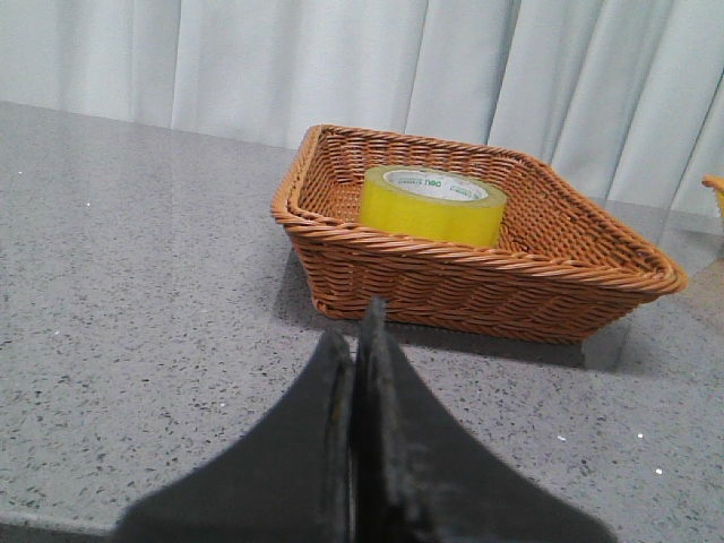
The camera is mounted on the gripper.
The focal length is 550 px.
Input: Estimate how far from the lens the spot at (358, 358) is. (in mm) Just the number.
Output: 110
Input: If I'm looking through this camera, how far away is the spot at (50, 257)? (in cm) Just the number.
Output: 35.7
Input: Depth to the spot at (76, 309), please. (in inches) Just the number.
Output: 12.0
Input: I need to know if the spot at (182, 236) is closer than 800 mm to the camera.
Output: yes
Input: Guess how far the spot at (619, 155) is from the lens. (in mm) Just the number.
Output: 789
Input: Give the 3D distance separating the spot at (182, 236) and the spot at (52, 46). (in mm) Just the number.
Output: 471
